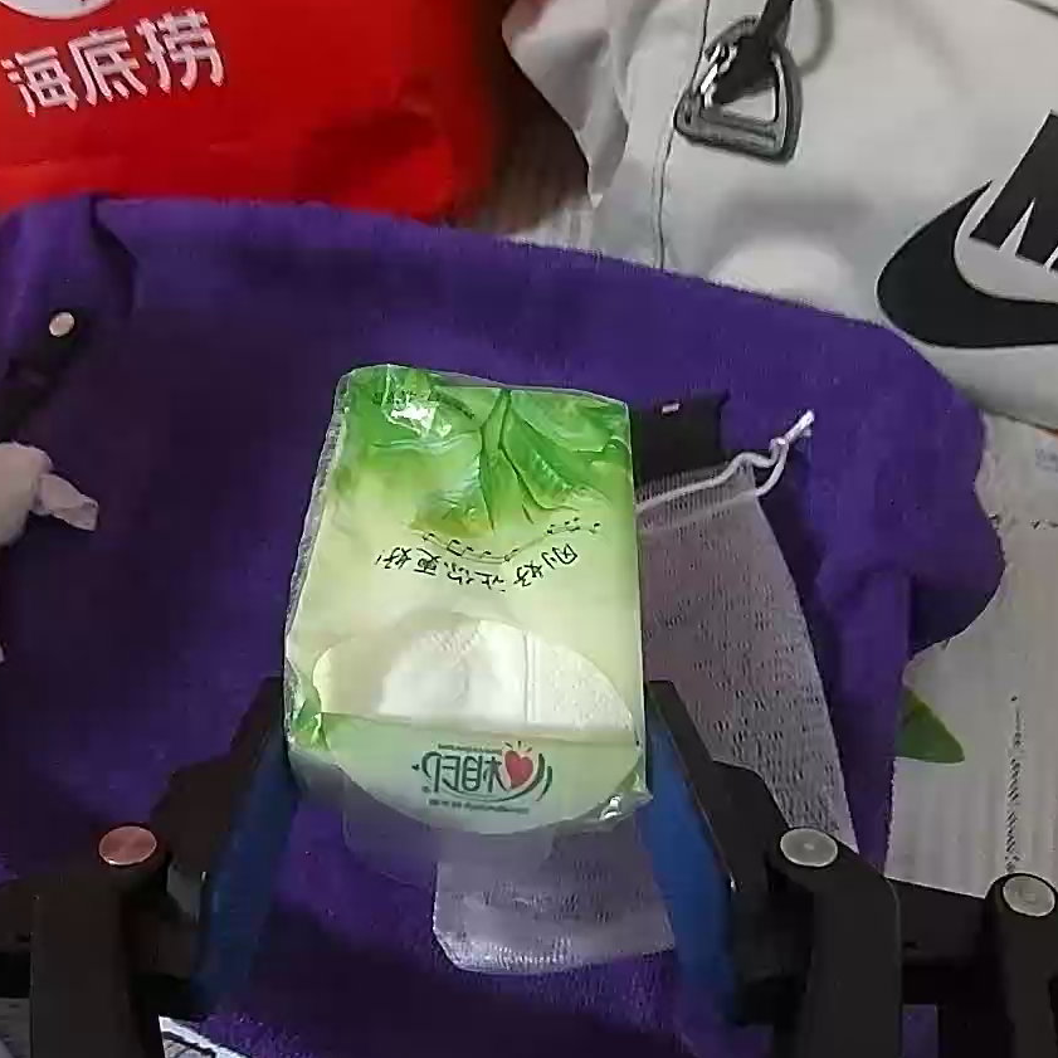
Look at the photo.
<question>If the image were cropped to keep only x >= width / 2, would the part of the purple towel at (189,413) be cut out?
A. yes
B. no</question>
<answer>A</answer>
<question>Moving the purple towel at (189,413) which way, left or right, would make it more off-centre in the picture?
A. left
B. right</question>
<answer>A</answer>
